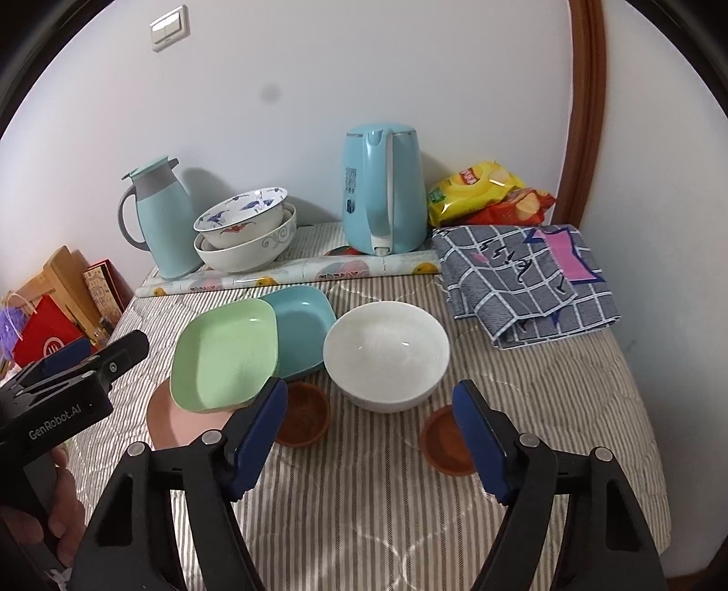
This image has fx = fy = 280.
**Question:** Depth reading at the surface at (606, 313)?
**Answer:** Roughly 29.4 centimetres

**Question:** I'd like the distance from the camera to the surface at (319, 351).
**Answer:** Roughly 33.2 centimetres

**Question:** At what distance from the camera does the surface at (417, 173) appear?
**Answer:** Roughly 38.2 centimetres

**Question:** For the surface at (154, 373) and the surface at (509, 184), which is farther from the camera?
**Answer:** The surface at (509, 184)

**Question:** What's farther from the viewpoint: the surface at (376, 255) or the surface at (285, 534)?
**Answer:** The surface at (376, 255)

